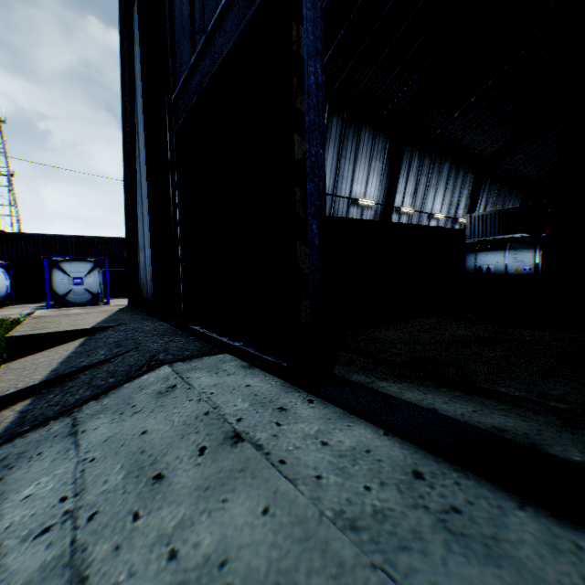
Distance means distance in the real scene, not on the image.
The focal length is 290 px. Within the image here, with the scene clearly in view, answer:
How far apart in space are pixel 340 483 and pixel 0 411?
192 inches

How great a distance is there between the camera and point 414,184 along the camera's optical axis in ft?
75.2

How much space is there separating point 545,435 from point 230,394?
253cm

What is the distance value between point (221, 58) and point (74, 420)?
5.14 m

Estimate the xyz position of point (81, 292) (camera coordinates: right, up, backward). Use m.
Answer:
(-12.19, 0.03, -16.92)

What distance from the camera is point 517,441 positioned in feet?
6.54

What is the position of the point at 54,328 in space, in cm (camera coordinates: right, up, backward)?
(-582, -88, -714)

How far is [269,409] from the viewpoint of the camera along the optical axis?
2.56 m

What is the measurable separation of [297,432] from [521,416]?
5.87 feet

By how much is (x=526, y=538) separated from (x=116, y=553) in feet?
6.50

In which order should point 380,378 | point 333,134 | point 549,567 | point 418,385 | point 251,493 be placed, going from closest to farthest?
1. point 549,567
2. point 251,493
3. point 418,385
4. point 380,378
5. point 333,134

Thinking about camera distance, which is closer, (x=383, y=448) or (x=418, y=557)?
(x=418, y=557)

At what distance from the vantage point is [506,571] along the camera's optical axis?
1.13 m

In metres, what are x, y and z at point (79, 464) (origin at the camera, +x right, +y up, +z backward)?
(-1.72, -1.39, -2.35)

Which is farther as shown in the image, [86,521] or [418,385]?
[418,385]

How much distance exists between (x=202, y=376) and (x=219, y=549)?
2190 mm

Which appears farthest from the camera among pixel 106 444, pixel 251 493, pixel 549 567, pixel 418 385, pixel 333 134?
pixel 333 134

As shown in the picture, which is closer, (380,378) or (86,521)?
(86,521)

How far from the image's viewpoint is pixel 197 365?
3891 mm

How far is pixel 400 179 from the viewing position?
21.8 metres

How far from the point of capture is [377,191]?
20672 millimetres

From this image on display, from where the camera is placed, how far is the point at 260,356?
12.7 feet

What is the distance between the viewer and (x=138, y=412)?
9.51 feet
